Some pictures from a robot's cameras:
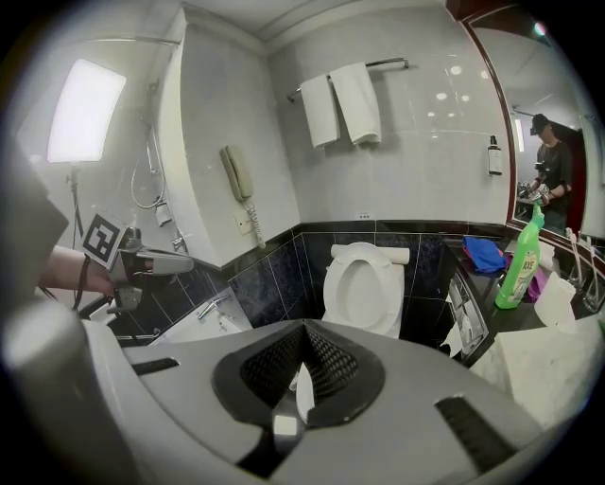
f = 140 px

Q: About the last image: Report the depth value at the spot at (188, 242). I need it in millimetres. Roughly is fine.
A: 612 mm from the camera.
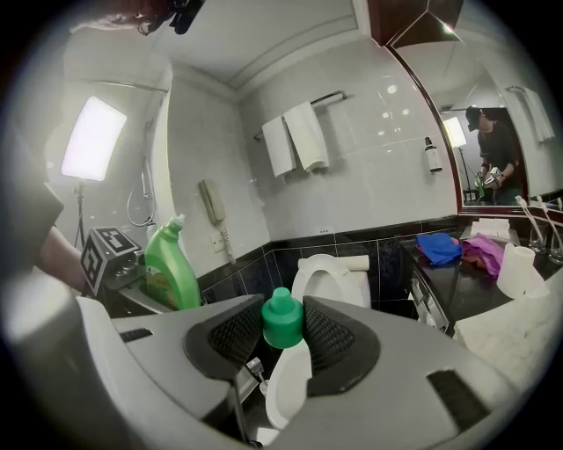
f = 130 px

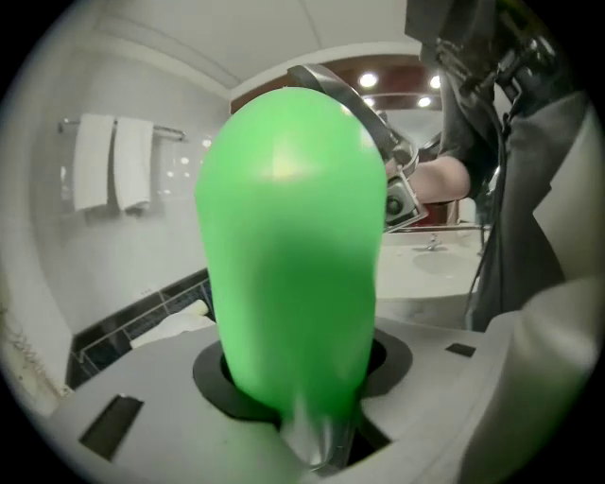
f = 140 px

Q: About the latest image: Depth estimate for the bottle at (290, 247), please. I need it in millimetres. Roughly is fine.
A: Somewhere near 44 mm.
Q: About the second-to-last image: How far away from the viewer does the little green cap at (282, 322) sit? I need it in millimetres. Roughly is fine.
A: Approximately 83 mm.
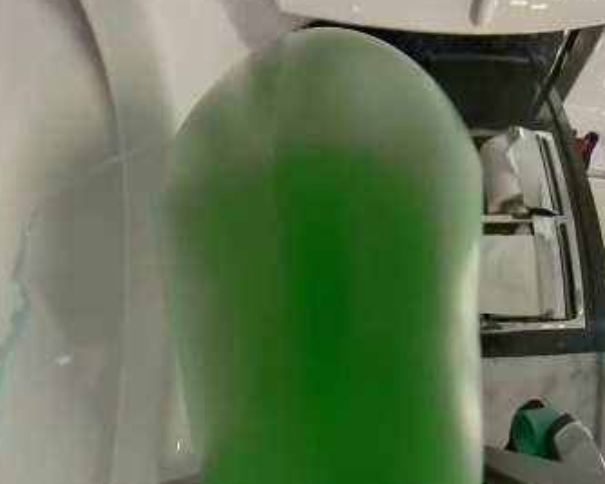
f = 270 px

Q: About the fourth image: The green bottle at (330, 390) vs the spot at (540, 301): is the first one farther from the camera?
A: no
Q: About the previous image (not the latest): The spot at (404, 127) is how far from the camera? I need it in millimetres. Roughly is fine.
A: Maybe 1572 mm.
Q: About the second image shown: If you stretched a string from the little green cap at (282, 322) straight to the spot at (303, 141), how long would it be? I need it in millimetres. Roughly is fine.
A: It's about 737 mm.
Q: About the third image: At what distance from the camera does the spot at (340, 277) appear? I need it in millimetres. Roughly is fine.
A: Its depth is about 47 mm.
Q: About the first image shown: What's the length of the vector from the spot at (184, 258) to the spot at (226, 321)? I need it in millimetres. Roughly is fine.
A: Looks like 930 mm.
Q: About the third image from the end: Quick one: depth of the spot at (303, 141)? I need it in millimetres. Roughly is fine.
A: 610 mm from the camera.
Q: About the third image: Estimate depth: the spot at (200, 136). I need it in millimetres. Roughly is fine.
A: 658 mm.
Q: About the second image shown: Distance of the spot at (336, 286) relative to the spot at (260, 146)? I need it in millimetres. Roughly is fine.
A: About 980 mm, straight-line.
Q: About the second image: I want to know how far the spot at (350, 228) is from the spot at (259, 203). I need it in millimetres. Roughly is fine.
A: That's roughly 624 mm.
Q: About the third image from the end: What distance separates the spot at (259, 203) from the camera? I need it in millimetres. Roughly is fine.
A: Roughly 946 mm from the viewpoint.
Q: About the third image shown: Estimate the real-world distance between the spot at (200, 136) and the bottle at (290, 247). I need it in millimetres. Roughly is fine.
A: Estimated: 1074 mm.
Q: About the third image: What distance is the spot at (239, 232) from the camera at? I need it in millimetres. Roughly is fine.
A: The depth is 45 mm.
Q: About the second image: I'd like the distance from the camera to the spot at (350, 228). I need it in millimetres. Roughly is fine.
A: Estimated at 685 mm.
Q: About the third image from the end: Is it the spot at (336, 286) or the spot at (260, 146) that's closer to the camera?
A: Pretty sure it's the spot at (336, 286).
